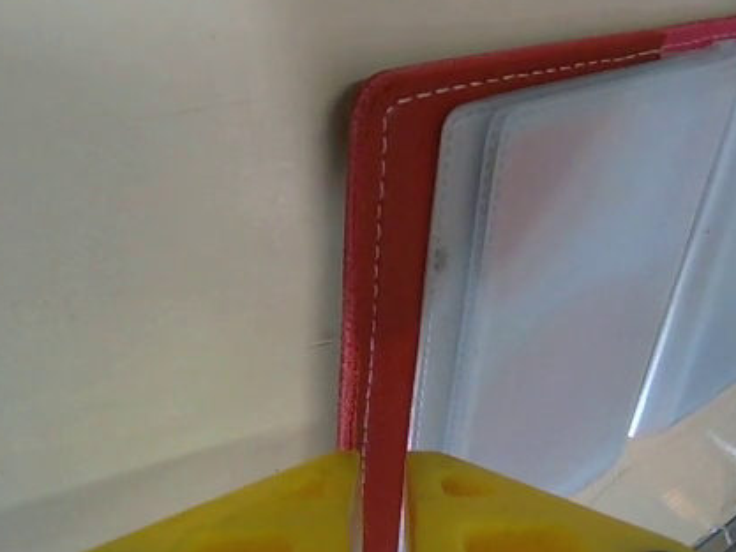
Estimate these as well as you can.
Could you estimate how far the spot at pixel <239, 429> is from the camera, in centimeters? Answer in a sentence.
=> The distance from the camera to the spot at pixel <239, 429> is 10.2 cm.
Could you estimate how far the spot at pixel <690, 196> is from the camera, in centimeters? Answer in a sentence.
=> The distance from the camera to the spot at pixel <690, 196> is 12.7 cm.
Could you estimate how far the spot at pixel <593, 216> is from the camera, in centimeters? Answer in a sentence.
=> The distance from the camera to the spot at pixel <593, 216> is 11.1 cm.
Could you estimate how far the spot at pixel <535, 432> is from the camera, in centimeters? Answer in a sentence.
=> The distance from the camera to the spot at pixel <535, 432> is 13.4 cm.
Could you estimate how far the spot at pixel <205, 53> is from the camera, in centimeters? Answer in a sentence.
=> The distance from the camera to the spot at pixel <205, 53> is 7.1 cm.
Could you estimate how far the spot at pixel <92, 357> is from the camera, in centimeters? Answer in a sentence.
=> The distance from the camera to the spot at pixel <92, 357> is 8.2 cm.
